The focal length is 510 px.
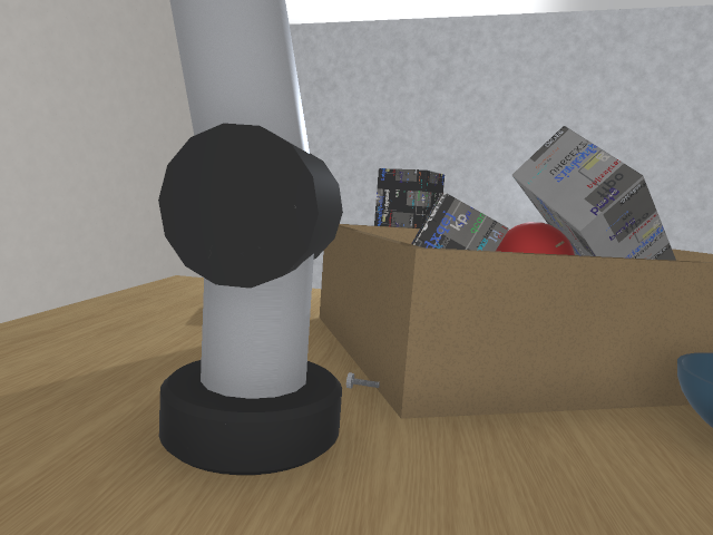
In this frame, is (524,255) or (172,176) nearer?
(172,176)

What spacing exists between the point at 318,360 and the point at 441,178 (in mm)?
360

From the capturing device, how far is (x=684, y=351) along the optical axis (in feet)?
1.36

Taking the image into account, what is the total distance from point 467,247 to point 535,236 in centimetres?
8.7

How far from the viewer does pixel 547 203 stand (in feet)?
1.52

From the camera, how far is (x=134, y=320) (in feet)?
1.84

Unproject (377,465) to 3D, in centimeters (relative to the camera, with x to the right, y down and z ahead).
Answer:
(1.2, 11.3, 28.9)

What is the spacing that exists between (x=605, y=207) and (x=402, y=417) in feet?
0.81

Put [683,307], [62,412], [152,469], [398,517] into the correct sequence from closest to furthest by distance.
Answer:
[398,517] < [152,469] < [62,412] < [683,307]

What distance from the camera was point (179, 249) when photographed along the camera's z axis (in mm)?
262

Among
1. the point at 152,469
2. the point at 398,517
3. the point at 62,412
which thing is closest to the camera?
the point at 398,517

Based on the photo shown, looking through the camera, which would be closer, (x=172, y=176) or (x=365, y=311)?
(x=172, y=176)

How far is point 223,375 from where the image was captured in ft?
0.93

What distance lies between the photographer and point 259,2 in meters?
0.27

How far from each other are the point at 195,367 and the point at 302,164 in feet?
0.52

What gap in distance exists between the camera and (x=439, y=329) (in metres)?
0.35

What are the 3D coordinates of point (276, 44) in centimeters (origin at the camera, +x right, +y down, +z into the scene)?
(-4.3, -12.1, 27.3)

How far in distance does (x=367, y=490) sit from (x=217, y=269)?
0.455 feet

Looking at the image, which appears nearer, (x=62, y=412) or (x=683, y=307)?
(x=62, y=412)

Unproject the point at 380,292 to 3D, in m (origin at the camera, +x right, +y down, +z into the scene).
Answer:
(0.019, 0.020, 0.408)

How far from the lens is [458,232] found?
0.47m

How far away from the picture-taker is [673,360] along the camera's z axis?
0.41 meters

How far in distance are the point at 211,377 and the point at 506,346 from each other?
0.21 metres
